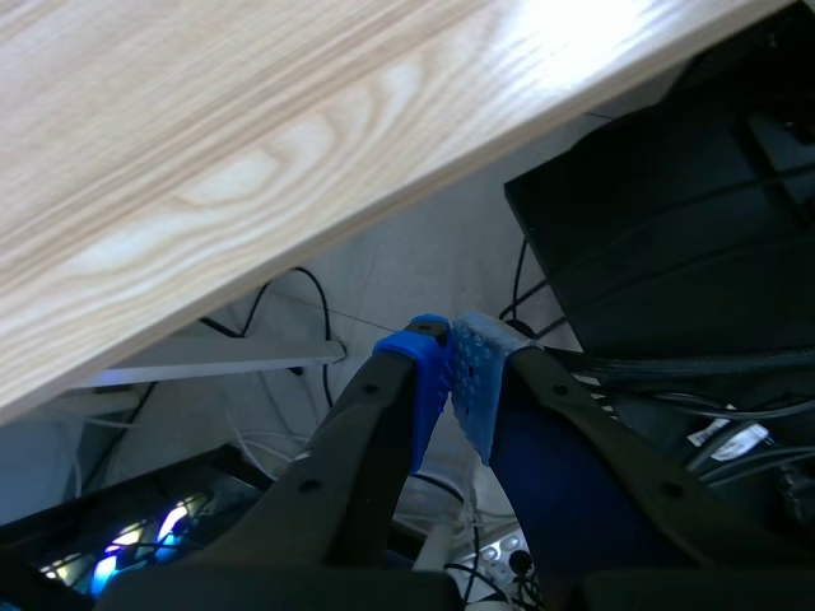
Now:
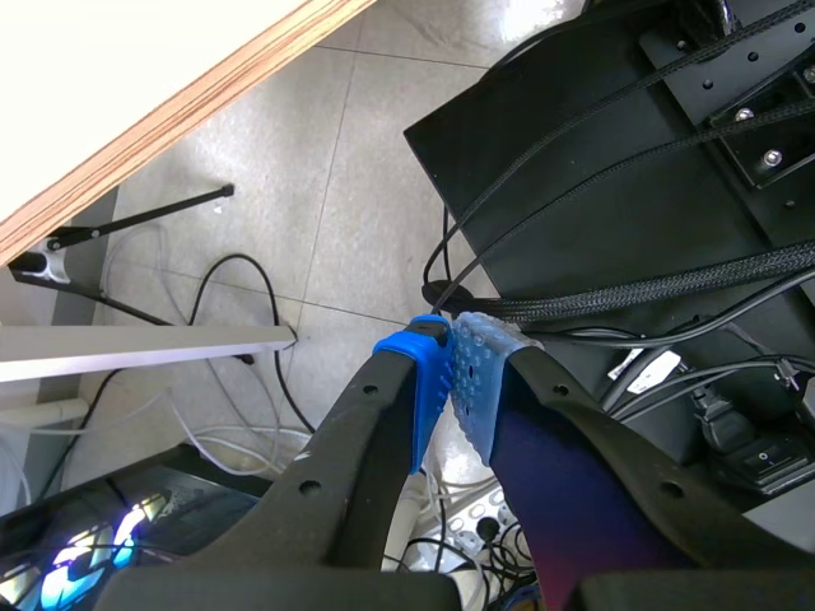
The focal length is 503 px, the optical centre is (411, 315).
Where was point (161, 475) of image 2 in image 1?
[205, 475]
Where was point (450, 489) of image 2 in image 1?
[484, 518]
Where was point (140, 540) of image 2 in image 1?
[182, 536]
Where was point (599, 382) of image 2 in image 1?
[677, 443]
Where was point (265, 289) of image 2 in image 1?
[320, 303]
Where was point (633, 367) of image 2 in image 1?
[719, 436]
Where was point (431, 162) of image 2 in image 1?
[528, 217]
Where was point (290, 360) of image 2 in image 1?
[338, 374]
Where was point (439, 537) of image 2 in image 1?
[472, 565]
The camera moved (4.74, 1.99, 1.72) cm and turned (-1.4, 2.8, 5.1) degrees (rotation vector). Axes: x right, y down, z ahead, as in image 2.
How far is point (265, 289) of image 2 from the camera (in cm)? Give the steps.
In image 1: (320, 303)
Lens distortion: small
Corrected for the turn = (320, 303) rotated by (1.4, -2.8, -5.1) degrees = (293, 300)
Parallax in x = 293 - 265 = 28 px
Pixels from centre = 293 - 411 = -118 px
Depth = (focal length * move right - pixels from centre * move ahead) / parallax = (503 * 4.74 - (-118) * 1.72) / 28 = (2384.22 - (-202.96)) / 28 = 2587.18 / 28 = 92.4 cm
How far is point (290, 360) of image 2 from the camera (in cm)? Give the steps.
In image 1: (338, 374)
Lens distortion: small
Corrected for the turn = (338, 374) rotated by (1.4, -2.8, -5.1) degrees = (318, 369)
Parallax in x = 318 - 290 = 28 px
Pixels from centre = 318 - 411 = -93 px
Depth = (focal length * move right - pixels from centre * move ahead) / parallax = (503 * 4.74 - (-93) * 1.72) / 28 = (2384.22 - (-159.96)) / 28 = 2544.18 / 28 = 90.9 cm
